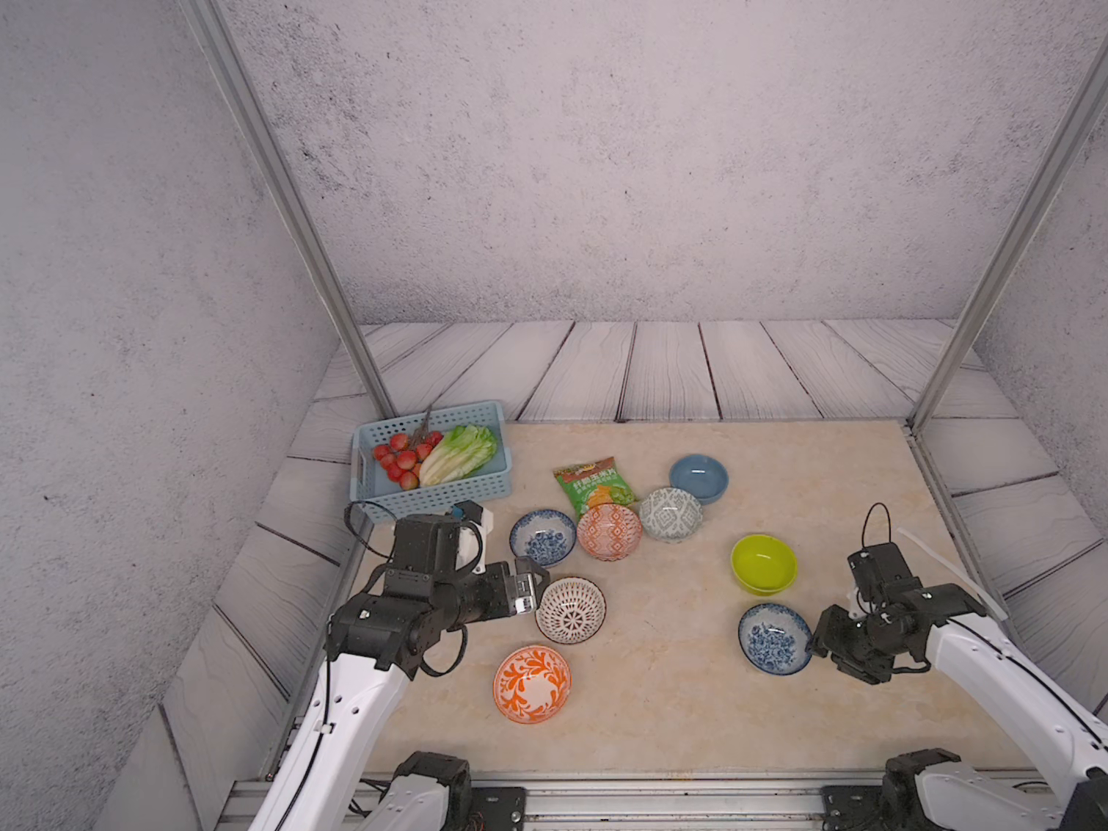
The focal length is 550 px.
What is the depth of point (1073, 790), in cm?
40.7
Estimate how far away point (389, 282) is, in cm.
101.8
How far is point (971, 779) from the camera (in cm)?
58.7
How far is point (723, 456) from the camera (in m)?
1.177
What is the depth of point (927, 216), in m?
0.927
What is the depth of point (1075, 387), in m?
0.842
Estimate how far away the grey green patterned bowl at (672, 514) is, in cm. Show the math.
Edges: (642, 500), (701, 529)
Physical size ≈ 12.1 cm
Apparent size = √((701 - 642)² + (529 - 500)²) = 66 px
Distance = focal length · physical size / apparent size = 550 · 12.1 / 66 = 100.8 cm
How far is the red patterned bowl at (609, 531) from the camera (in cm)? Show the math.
Edges: (609, 503), (609, 559)
Physical size ≈ 10.4 cm
Apparent size = 559 - 503 = 56 px
Distance = focal length · physical size / apparent size = 550 · 10.4 / 56 = 102.1 cm
